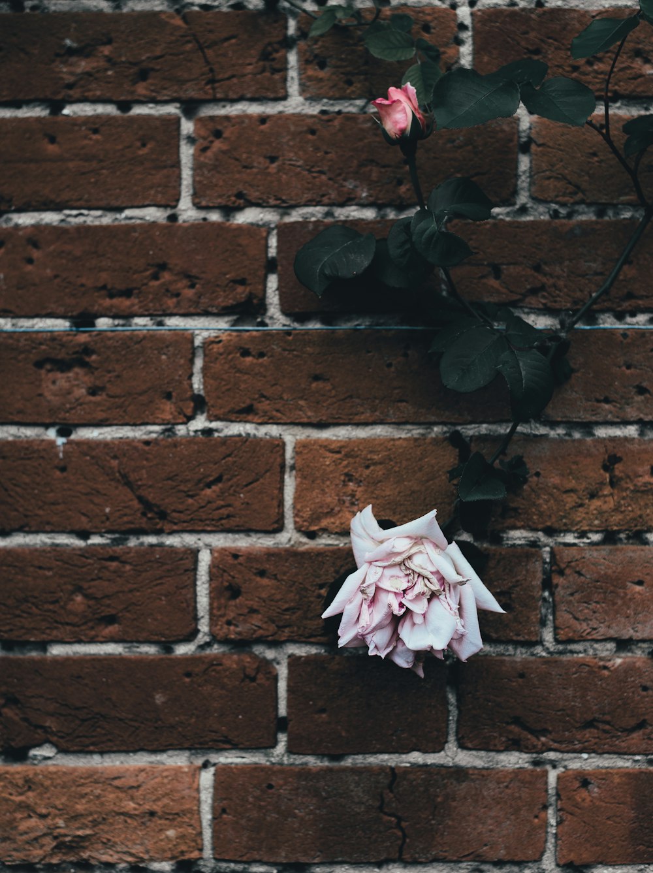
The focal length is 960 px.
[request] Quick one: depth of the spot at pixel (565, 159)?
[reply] I'd say 64.7 centimeters.
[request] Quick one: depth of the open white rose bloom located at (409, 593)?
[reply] I'd say 57.5 centimeters.
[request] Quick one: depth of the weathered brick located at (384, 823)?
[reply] I'd say 63.5 centimeters.
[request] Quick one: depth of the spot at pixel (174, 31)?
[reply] I'd say 64.7 centimeters.
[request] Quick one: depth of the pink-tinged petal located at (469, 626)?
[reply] I'd say 57.6 centimeters.
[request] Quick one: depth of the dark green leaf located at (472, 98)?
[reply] I'd say 56.6 centimeters.
